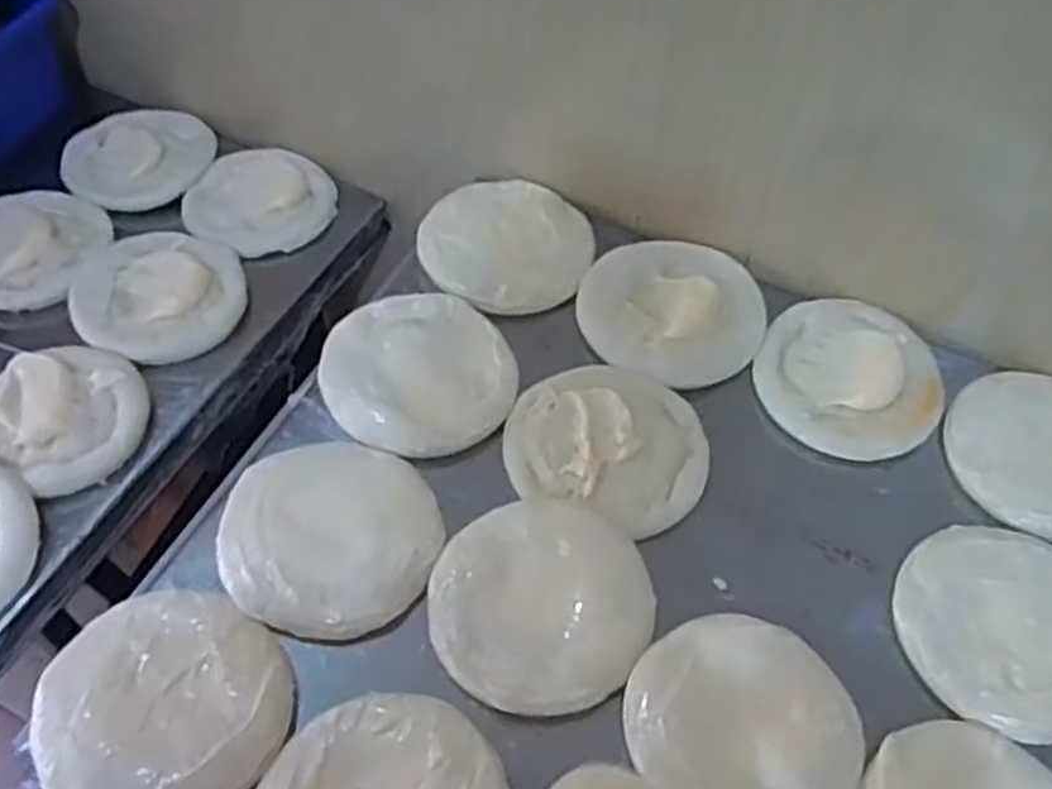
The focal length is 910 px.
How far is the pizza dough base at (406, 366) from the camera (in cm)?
69.9
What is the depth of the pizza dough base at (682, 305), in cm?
76.2
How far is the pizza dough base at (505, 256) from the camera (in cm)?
77.8
